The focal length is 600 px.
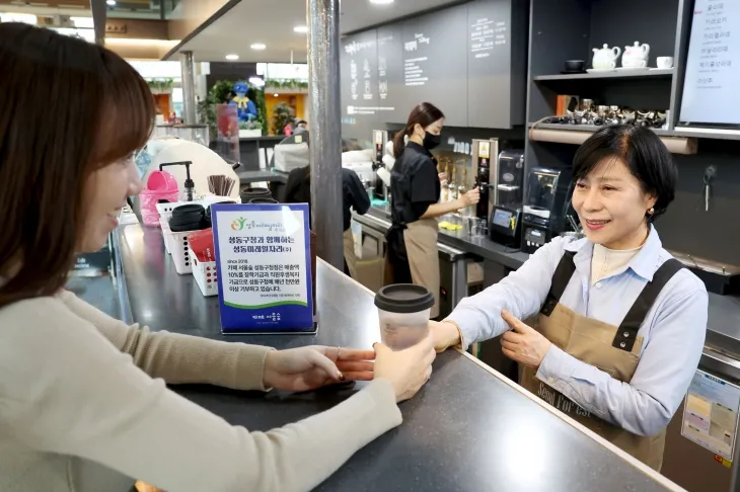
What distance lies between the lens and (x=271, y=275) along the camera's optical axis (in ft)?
4.76

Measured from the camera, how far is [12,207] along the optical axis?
2.13ft

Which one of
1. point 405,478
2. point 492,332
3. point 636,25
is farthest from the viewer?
point 636,25

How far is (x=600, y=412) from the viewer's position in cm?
139

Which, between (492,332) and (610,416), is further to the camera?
(492,332)

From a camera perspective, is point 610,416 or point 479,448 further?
point 610,416

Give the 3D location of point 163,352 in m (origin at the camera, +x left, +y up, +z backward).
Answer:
(0.40, -0.21, -1.16)

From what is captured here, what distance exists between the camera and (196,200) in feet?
7.68

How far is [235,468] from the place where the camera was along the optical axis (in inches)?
28.3

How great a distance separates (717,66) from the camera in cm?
246

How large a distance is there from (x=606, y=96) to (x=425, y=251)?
1.45 meters

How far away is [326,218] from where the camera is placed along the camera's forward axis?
2.59m

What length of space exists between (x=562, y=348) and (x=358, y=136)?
14.8 ft

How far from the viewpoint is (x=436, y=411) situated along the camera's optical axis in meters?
1.06

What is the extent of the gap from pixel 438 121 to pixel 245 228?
2.69 meters

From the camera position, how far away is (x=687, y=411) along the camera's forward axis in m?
2.27

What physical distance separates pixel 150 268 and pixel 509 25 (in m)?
2.49

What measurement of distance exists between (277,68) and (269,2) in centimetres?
909

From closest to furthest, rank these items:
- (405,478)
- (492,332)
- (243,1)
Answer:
(405,478) → (492,332) → (243,1)

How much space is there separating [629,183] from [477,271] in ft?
8.02

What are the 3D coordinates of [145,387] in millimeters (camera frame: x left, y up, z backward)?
(259, -163, -691)

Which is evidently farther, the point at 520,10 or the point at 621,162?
the point at 520,10

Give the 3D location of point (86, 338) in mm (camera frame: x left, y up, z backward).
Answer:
(318, -104, -672)
